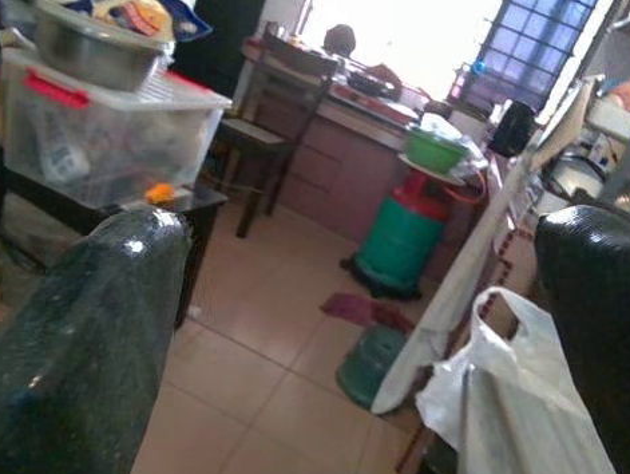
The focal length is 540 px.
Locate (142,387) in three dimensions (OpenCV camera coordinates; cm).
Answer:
(-2.5, 2.2, 8.1)

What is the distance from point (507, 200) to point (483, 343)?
48.3 cm

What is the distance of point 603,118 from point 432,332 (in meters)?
0.645

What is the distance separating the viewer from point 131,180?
3.741 feet

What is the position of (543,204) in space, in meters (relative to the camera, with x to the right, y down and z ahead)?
(0.472, -0.068, 1.098)

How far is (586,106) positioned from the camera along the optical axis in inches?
40.35

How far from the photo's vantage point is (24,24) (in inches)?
44.77

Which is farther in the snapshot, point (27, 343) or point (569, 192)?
point (569, 192)

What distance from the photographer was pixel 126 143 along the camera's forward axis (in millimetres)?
1055

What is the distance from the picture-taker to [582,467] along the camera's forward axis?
39.7 cm

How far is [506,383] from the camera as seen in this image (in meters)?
0.469

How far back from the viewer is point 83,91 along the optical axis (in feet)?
3.236

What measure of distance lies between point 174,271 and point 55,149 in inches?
43.21

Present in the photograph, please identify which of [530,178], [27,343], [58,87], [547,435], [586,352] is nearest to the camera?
[27,343]

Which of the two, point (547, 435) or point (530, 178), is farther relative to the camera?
point (530, 178)

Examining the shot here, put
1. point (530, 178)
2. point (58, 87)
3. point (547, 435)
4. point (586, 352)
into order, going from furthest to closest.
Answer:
point (530, 178), point (58, 87), point (547, 435), point (586, 352)

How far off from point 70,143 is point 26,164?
0.117 m

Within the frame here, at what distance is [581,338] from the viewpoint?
0.278 ft

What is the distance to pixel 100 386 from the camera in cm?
6.8

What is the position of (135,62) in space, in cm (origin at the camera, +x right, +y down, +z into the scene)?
(-34.1, -33.3, 103.9)

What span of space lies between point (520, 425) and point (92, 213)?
2.956ft

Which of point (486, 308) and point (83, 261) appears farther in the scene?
point (486, 308)
